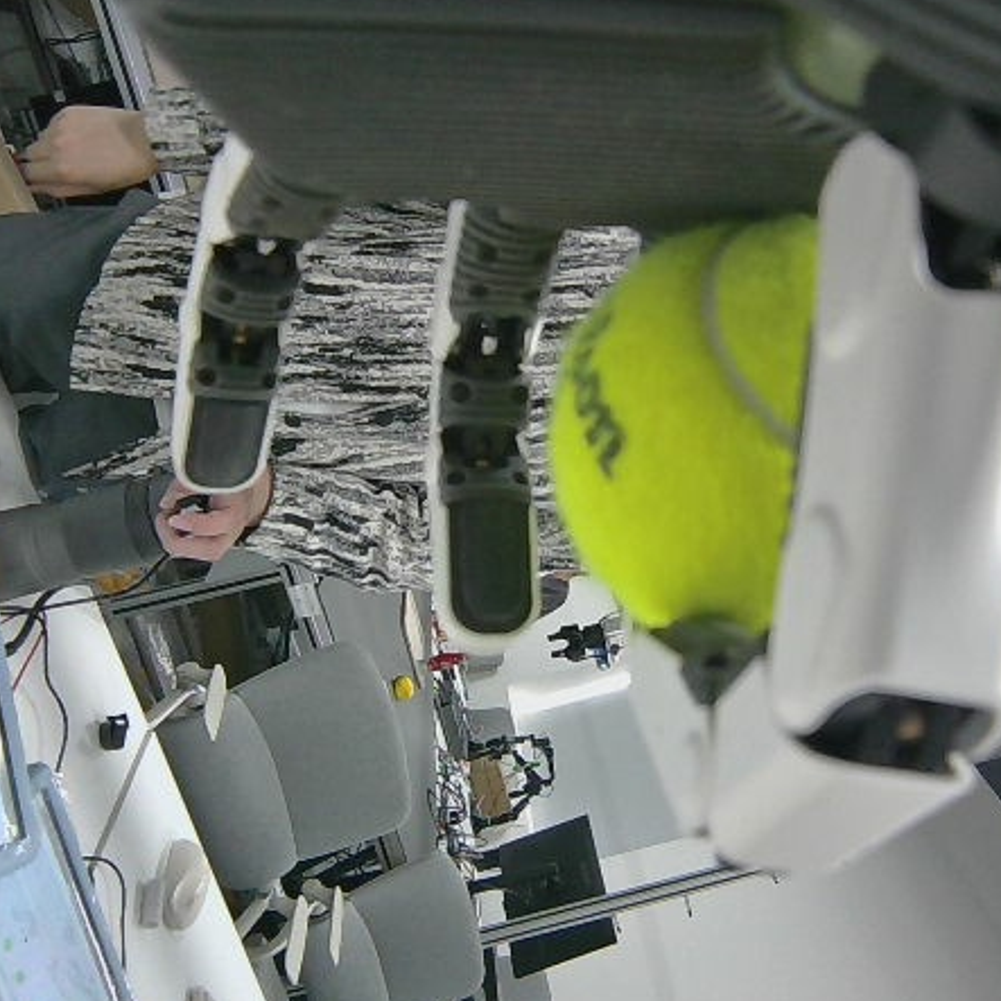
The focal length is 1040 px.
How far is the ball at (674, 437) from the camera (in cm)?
10.5
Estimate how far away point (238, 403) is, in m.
0.19
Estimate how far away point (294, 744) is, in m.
2.01
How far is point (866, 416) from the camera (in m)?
0.07
